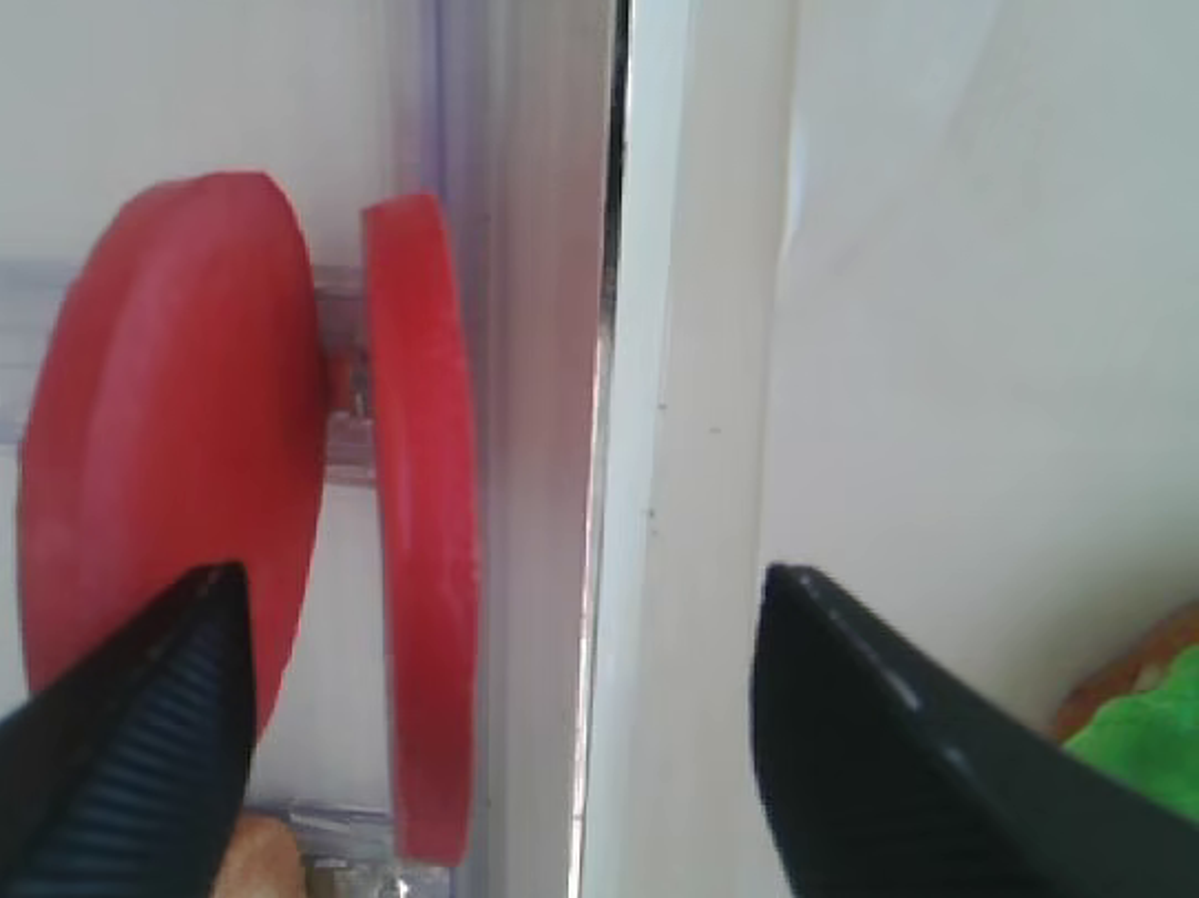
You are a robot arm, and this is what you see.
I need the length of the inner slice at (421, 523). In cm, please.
End to end, the inner slice at (421, 523) spans about 7.7 centimetres.
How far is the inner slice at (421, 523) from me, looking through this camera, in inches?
In this image, the depth of the inner slice at (421, 523) is roughly 4.0 inches.
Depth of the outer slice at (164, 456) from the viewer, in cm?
Looking through the camera, the outer slice at (164, 456) is about 11.4 centimetres away.
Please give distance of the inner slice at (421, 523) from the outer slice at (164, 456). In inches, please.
The outer slice at (164, 456) lies at a distance from the inner slice at (421, 523) of about 1.2 inches.
